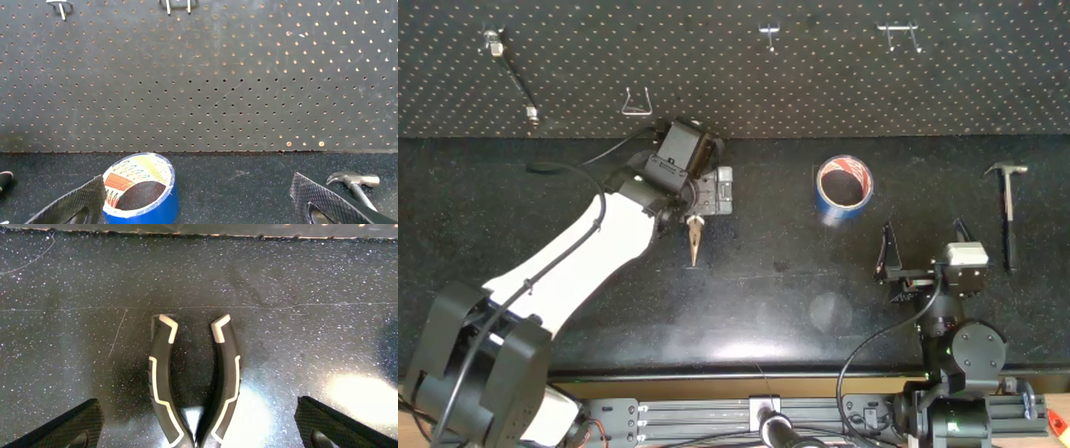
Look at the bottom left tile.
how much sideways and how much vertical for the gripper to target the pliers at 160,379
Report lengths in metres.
Left 0.021 metres, then up 0.001 metres
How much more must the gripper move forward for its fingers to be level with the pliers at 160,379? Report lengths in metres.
0.022 metres
